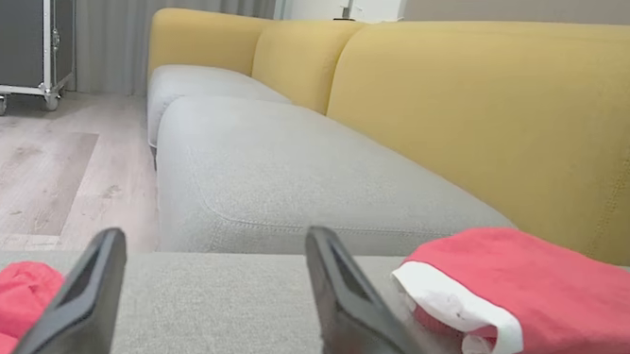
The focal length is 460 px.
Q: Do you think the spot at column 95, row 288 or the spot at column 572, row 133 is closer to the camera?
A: The spot at column 95, row 288
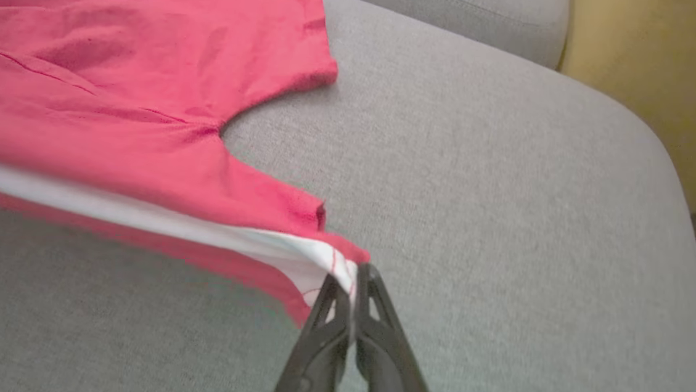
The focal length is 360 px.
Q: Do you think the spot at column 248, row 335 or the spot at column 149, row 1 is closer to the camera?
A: The spot at column 248, row 335
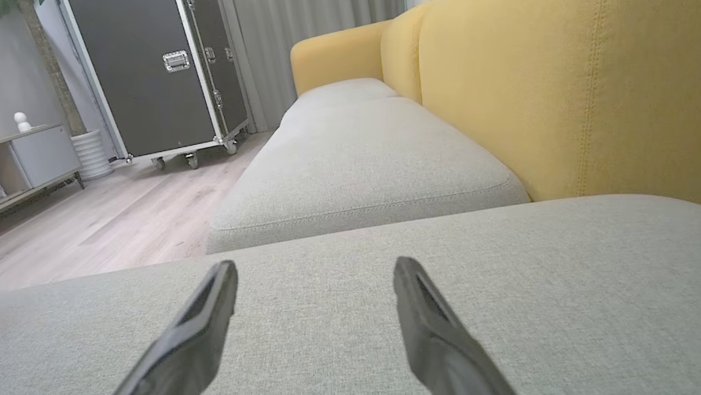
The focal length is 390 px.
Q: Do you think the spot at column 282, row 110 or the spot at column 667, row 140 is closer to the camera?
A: The spot at column 667, row 140
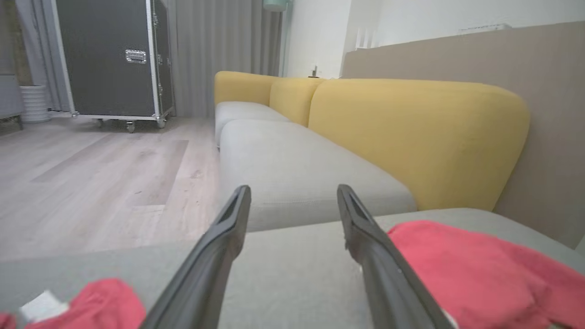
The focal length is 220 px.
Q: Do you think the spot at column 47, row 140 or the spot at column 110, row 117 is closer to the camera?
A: The spot at column 47, row 140
